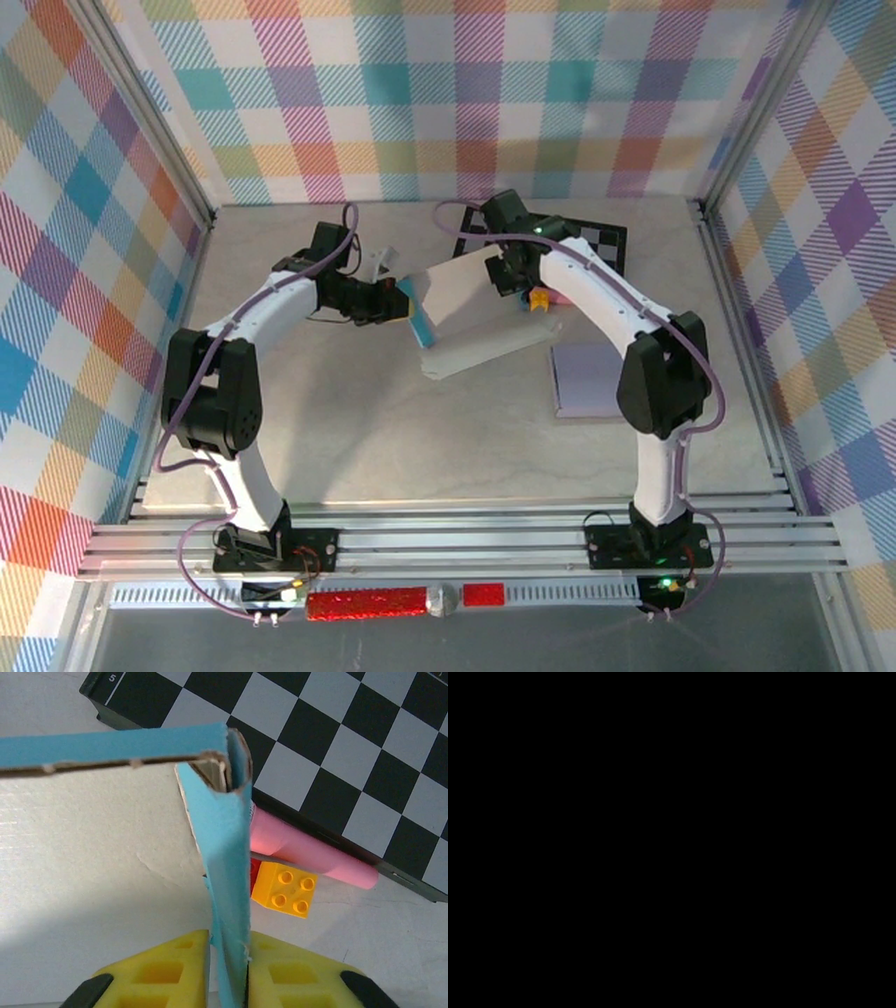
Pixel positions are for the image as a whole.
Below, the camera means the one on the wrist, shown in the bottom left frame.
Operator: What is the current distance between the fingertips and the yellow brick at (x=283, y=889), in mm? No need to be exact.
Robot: Roughly 104 mm
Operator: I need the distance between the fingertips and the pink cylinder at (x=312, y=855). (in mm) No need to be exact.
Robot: Roughly 149 mm
